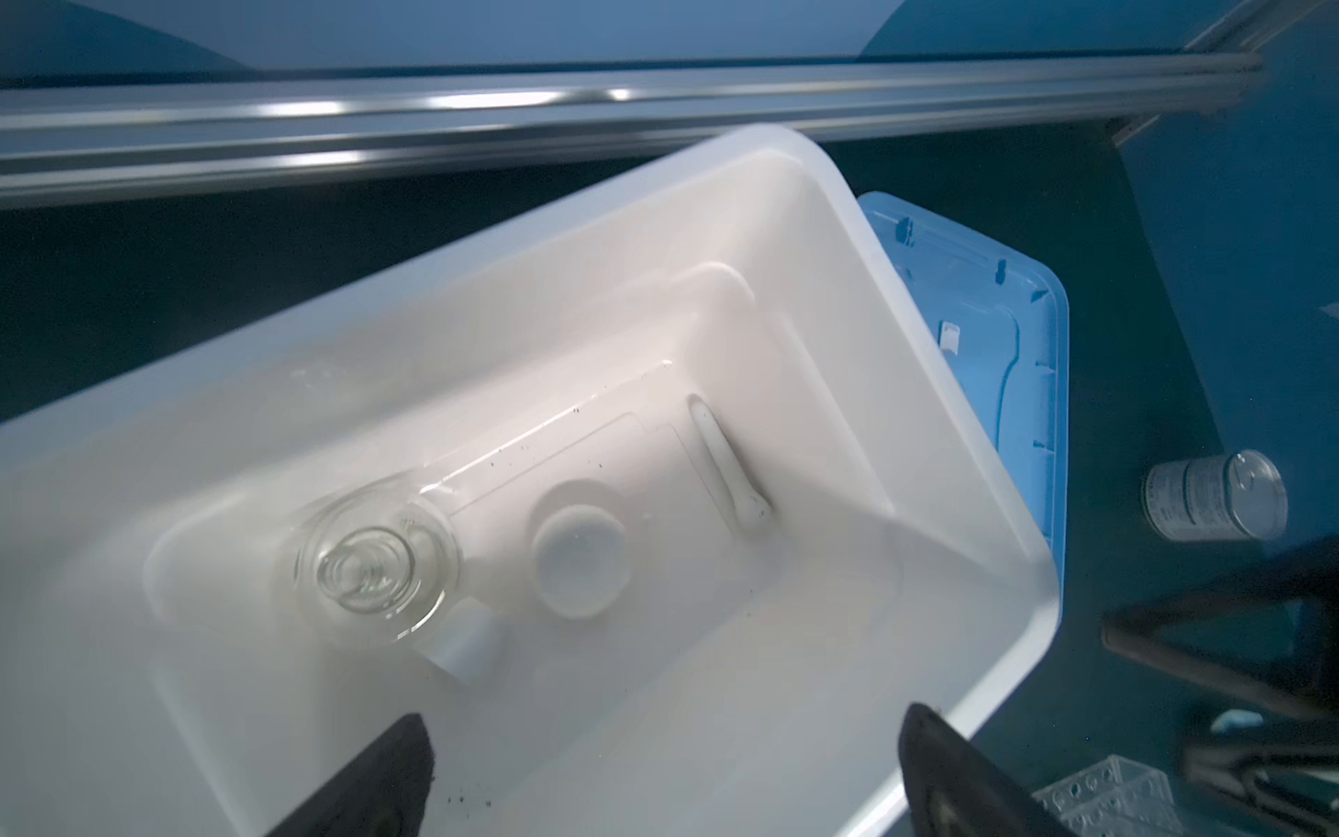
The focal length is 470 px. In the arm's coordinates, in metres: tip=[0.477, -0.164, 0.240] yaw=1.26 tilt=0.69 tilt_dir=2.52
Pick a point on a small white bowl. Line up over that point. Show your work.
Small white bowl: pixel (580, 559)
Spot straight below the gripper: (569, 613)
Gap right in the picture ≈ 0.006 m
Gap up in the picture ≈ 0.031 m
Picture right, in the arm's axes = (cos(yaw), sin(yaw)) = (cos(1.26), sin(1.26)) = (0.306, 0.952)
Picture up, in the arm's axes = (-sin(yaw), cos(yaw)) = (-0.952, 0.306)
Move = gap right × picture right + gap up × picture up = 0.006 × (0.306, 0.952) + 0.031 × (-0.952, 0.306) = (-0.028, 0.015) m
Goal = tip + move = (0.477, -0.164) + (-0.028, 0.015) = (0.449, -0.149) m
Distance to move = √((-0.028)² + 0.015²) = 0.032 m
Lined up before moving (within 0.02 m)? 0.032 ≥ 0.02, so no
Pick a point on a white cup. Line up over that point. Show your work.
White cup: pixel (468, 646)
Spot straight below the gripper: (569, 613)
Gap right in the picture ≈ -0.059 m
Gap up in the picture ≈ -0.014 m
Picture right, in the arm's axes = (cos(yaw), sin(yaw)) = (cos(1.26), sin(1.26)) = (0.306, 0.952)
Picture up, in the arm's axes = (-sin(yaw), cos(yaw)) = (-0.952, 0.306)
Move = gap right × picture right + gap up × picture up = -0.059 × (0.306, 0.952) + (-0.014) × (-0.952, 0.306) = (-0.005, -0.060) m
Goal = tip + move = (0.477, -0.164) + (-0.005, -0.060) = (0.472, -0.224) m
Distance to move = √((-0.005)² + (-0.060)²) = 0.060 m
Lined up before moving (within 0.02 m)? 0.060 ≥ 0.02, so no
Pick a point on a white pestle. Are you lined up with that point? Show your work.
White pestle: pixel (723, 465)
Spot straight below the gripper: (569, 613)
Gap right in the picture ≈ 0.107 m
Gap up in the picture ≈ 0.093 m
Picture right, in the arm's axes = (cos(yaw), sin(yaw)) = (cos(1.26), sin(1.26)) = (0.306, 0.952)
Picture up, in the arm's axes = (-sin(yaw), cos(yaw)) = (-0.952, 0.306)
Move = gap right × picture right + gap up × picture up = 0.107 × (0.306, 0.952) + 0.093 × (-0.952, 0.306) = (-0.056, 0.130) m
Goal = tip + move = (0.477, -0.164) + (-0.056, 0.130) = (0.421, -0.034) m
Distance to move = √((-0.056)² + 0.130²) = 0.142 m
Lined up (within 0.02 m)? 0.142 ≥ 0.02, so no
